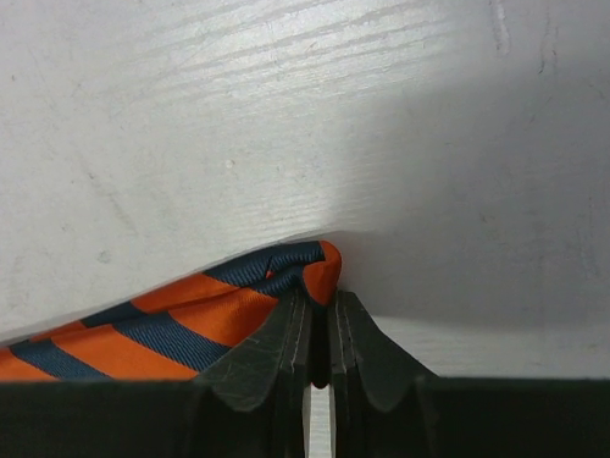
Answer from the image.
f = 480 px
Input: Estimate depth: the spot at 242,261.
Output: 15.1 centimeters
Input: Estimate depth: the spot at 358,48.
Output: 11.7 centimeters
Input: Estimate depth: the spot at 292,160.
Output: 13.4 centimeters
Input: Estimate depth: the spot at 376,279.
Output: 14.3 centimeters
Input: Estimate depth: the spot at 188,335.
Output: 16.9 centimeters
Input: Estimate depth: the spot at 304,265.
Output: 14.4 centimeters
